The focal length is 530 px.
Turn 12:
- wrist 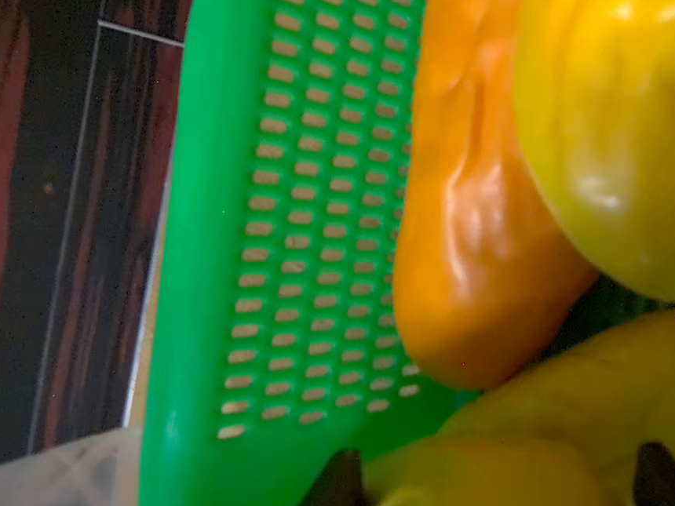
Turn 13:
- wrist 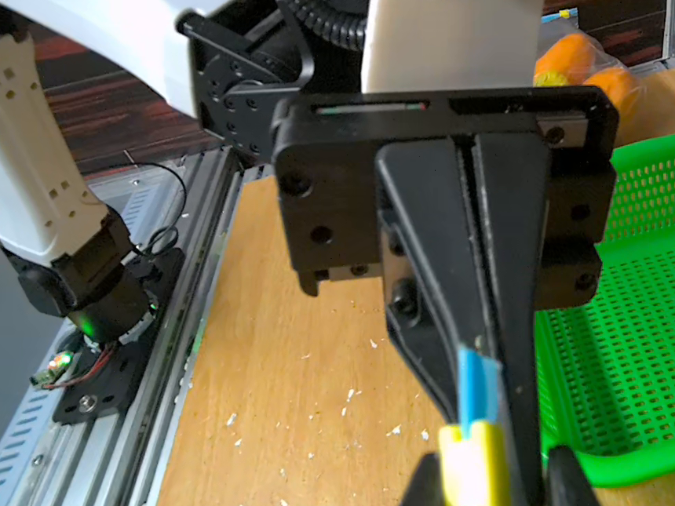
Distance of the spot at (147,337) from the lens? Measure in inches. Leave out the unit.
25.3

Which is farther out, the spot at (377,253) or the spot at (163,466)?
spot at (163,466)

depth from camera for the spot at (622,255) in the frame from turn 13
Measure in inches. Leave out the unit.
18.8

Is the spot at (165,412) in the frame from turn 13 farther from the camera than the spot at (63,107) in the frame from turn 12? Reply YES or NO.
YES

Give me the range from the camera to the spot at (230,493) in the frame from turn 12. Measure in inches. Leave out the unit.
7.2

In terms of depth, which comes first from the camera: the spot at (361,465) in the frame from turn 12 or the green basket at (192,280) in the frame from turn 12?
spot at (361,465) in the frame from turn 12

